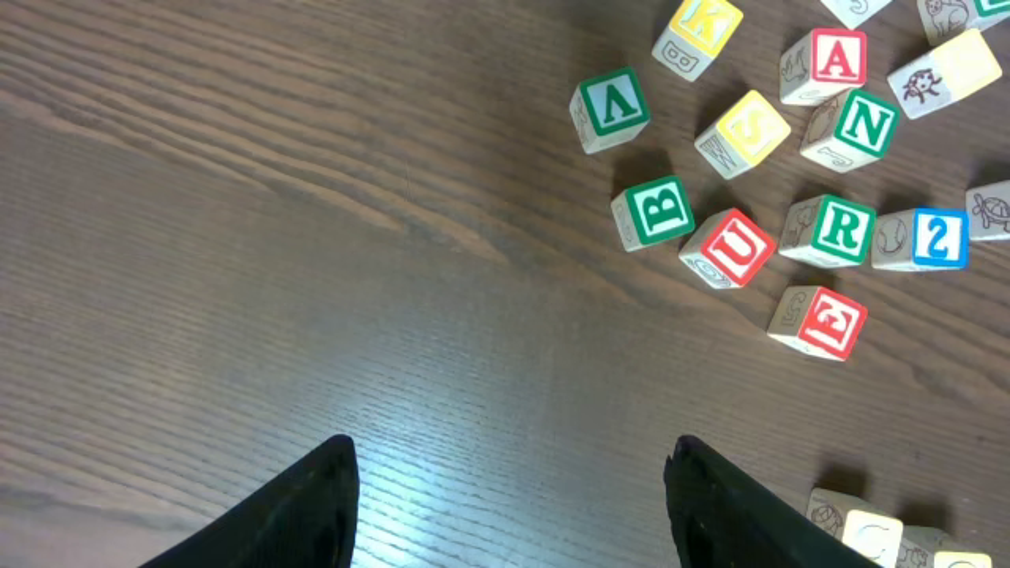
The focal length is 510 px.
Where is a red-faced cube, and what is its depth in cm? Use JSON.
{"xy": [728, 251], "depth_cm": 25.9}
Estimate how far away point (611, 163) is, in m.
0.288
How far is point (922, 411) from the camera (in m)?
0.291
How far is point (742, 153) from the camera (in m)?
0.261
